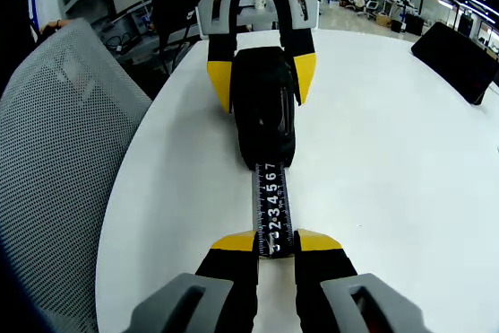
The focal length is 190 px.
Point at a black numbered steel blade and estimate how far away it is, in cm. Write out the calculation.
Pixel: (272, 204)
Edges: (256, 211), (288, 209)
Span in the image = sqrt((288 - 256)**2 + (211 - 209)**2) = 32 px
Actual span ~ 2.3 cm
Distance from the camera = focal length * actual span / span in the image = 190 * 2.3 / 32 = 13.7 cm
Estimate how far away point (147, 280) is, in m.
0.096
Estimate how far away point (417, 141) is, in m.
0.174
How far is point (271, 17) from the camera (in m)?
0.826
